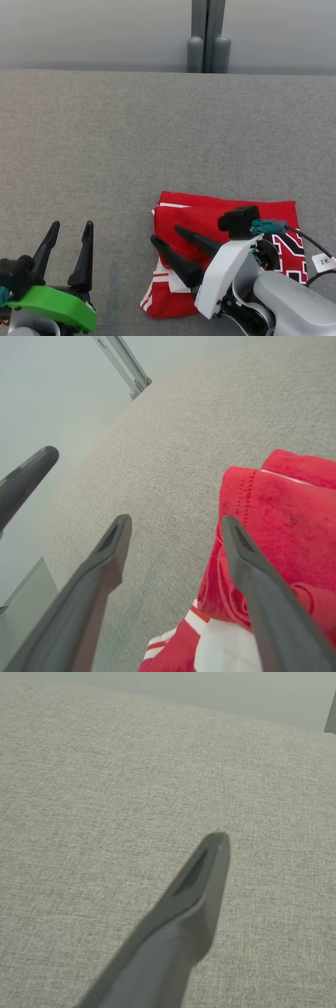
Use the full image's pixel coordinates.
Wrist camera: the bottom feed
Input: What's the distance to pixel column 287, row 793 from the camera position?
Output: Approximately 293 millimeters.
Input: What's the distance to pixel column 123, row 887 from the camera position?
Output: Approximately 226 millimeters.
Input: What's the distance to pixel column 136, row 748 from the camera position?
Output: Approximately 334 millimeters.
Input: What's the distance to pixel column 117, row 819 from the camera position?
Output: Approximately 267 millimeters.
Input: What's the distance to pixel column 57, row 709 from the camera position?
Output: Approximately 385 millimeters.
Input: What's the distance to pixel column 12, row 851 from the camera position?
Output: Approximately 247 millimeters.
